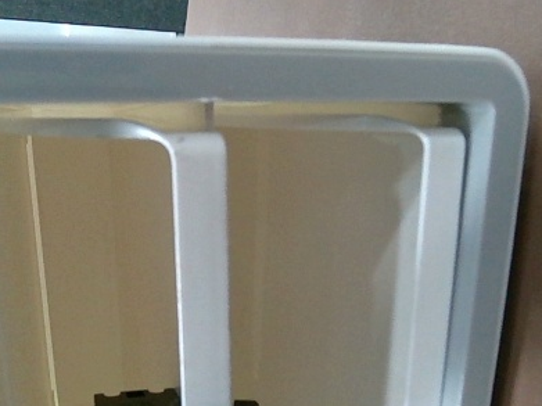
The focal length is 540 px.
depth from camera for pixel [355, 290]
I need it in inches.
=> Roughly 8.7in from the viewpoint.
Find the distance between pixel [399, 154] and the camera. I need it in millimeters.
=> It's roughly 154mm from the lens.
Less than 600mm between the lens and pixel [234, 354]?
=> Yes
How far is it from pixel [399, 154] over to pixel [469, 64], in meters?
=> 0.031m or so.
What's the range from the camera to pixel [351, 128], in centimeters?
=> I'd estimate 14.2cm.
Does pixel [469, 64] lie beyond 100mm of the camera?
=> Yes
